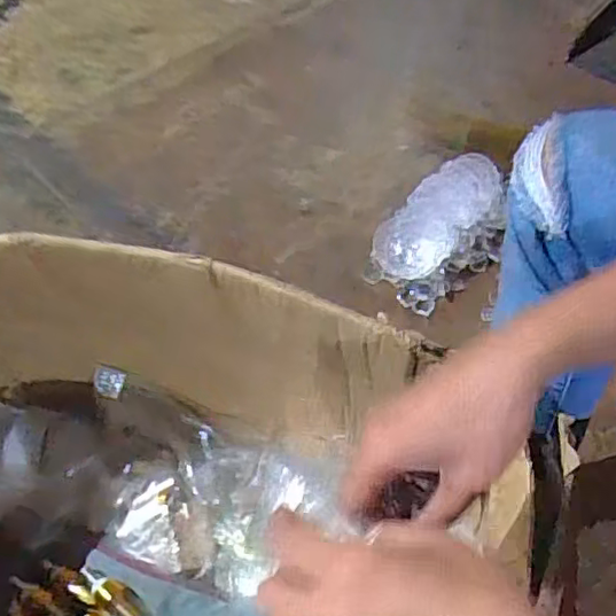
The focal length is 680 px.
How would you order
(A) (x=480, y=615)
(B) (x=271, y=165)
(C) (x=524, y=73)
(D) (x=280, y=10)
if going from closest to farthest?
(A) (x=480, y=615) → (B) (x=271, y=165) → (C) (x=524, y=73) → (D) (x=280, y=10)

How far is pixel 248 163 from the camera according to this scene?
126.3 cm

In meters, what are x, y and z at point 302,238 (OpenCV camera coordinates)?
(0.000, -0.109, 1.176)

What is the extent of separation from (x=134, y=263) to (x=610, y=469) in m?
0.661

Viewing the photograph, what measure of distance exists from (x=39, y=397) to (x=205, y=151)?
21.83 inches

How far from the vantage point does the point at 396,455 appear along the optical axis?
0.349 m

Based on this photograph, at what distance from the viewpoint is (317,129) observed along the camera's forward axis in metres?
1.339

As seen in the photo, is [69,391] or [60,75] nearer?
[69,391]

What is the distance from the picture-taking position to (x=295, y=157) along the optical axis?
1271mm

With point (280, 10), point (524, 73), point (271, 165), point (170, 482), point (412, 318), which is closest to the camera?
point (170, 482)

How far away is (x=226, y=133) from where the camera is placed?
1316 mm

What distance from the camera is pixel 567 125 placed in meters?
0.520

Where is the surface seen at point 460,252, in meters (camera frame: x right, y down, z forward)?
(0.251, -0.085, 1.097)

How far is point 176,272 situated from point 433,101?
86.0 cm

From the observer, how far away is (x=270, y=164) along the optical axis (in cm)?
126.7

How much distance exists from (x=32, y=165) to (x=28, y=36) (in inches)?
14.14

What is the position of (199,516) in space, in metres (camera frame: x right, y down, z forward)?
(-0.124, 0.249, 0.810)

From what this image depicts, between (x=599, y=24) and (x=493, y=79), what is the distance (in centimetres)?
28.8

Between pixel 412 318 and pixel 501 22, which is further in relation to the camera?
pixel 501 22

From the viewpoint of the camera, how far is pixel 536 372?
0.344 metres

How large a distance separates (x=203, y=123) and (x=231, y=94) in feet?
0.349

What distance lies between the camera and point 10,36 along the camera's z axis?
153.0cm

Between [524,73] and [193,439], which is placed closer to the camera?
[193,439]
